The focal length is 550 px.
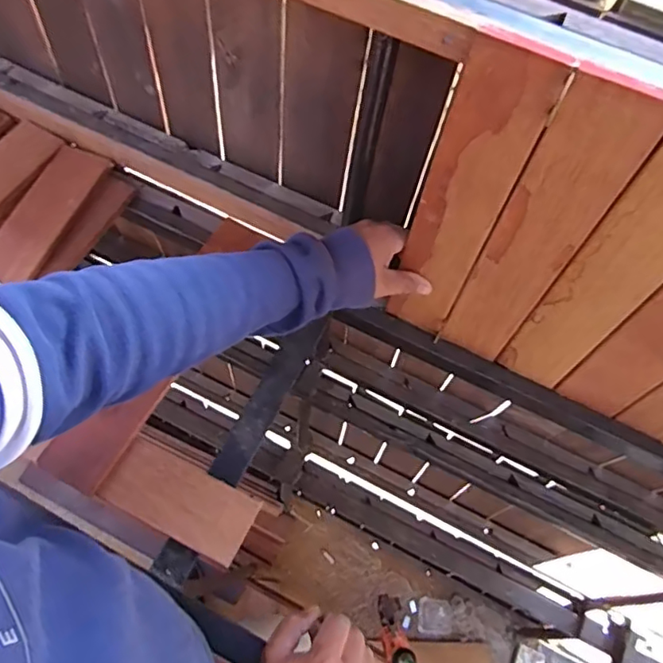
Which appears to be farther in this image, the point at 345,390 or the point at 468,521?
the point at 468,521

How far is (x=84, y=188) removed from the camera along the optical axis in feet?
2.143

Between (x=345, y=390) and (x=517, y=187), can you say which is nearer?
(x=517, y=187)

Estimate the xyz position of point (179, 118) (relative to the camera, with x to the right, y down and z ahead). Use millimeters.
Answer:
(-178, -249, 646)

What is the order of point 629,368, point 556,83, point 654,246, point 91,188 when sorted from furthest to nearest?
point 91,188 → point 629,368 → point 654,246 → point 556,83

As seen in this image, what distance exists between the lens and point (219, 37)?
0.528 meters

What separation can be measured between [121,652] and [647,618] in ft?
3.583

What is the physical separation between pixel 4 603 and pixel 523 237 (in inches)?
16.46

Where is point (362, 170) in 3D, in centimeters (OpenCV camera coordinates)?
(3.0, -15.2, 52.2)

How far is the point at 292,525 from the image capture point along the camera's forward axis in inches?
52.06

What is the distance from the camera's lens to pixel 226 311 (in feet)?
1.423

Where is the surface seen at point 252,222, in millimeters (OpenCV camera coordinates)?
(-91, -125, 639)

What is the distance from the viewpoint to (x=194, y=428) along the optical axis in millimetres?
1168

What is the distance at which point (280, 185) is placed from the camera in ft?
2.108

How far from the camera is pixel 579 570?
40.50 inches

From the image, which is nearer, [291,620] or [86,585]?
[86,585]

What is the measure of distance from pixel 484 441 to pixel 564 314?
34.0 cm

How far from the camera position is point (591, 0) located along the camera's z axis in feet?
1.207

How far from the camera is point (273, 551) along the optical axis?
127.2cm

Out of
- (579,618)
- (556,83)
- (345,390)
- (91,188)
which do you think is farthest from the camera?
(579,618)

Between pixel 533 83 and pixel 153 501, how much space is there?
18.89 inches

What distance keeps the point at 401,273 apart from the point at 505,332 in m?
0.124

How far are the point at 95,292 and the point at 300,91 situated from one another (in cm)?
29.4
